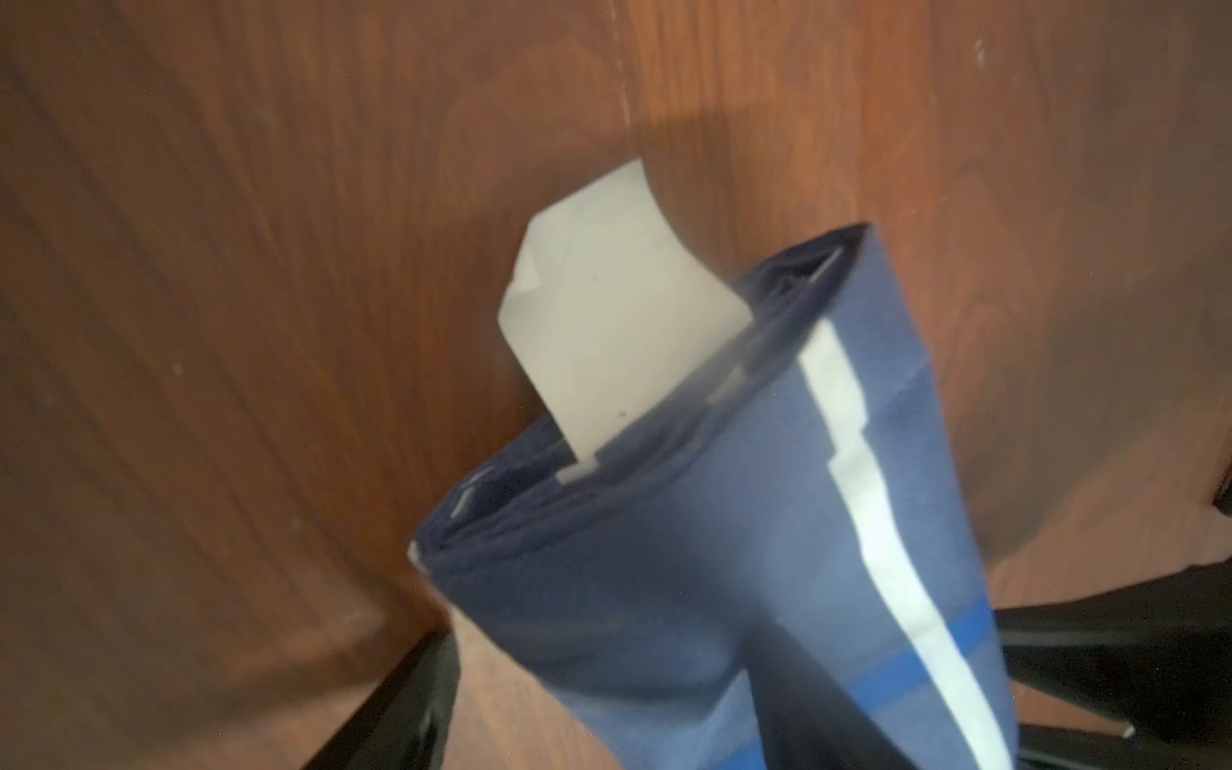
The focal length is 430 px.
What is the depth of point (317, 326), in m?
0.075
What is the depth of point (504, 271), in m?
0.084
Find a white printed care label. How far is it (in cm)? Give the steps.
Location: (618, 314)
Endpoints: (524, 369), (687, 250)
Size in pixels = sqrt((687 - 524)^2 + (369 - 250)^2) = 202 px
True size ≈ 4.4 cm
Depth = focal length * true size / size in pixels = 430 * 4.4 / 202 = 9.4 cm
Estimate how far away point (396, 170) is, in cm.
7.4
